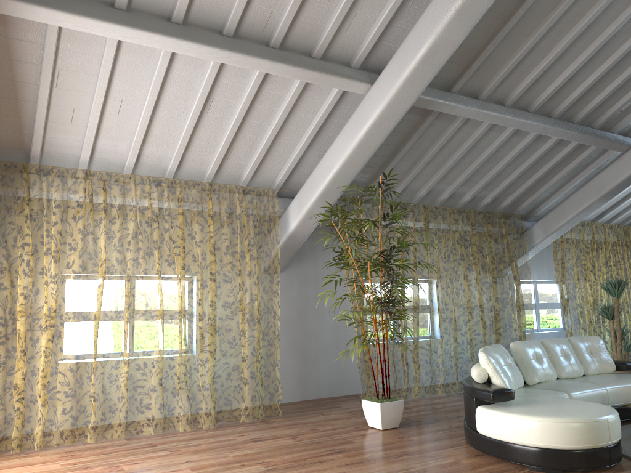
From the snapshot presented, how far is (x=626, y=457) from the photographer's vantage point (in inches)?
161

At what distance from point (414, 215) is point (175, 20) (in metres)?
7.34

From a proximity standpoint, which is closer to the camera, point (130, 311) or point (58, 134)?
point (58, 134)

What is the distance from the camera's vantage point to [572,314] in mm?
14153

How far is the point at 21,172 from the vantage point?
1254cm

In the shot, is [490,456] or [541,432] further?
[490,456]

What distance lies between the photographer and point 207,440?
5.02 meters

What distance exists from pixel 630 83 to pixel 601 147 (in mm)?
900

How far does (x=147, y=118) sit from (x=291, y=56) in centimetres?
145

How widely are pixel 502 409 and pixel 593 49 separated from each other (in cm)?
403

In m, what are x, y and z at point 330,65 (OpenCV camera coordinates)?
(0.14, -1.56, 5.00)

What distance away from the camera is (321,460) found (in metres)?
4.22

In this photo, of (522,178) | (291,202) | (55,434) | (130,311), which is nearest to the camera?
(291,202)

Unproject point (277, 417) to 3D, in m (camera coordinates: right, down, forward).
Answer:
(-0.42, 2.00, 6.04)

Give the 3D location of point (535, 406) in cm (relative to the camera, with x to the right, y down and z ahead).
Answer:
(167, 130, 416)

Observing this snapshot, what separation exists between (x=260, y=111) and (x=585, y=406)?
151 inches

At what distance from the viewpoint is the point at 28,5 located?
3.69 metres

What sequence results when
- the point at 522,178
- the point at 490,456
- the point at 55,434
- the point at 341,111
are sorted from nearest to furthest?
the point at 490,456 < the point at 341,111 < the point at 522,178 < the point at 55,434

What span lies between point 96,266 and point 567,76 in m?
10.2

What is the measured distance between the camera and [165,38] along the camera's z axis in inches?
164

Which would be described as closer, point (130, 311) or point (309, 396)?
point (309, 396)

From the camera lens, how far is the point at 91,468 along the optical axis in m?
4.16

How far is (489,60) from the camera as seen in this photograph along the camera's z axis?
5.66m
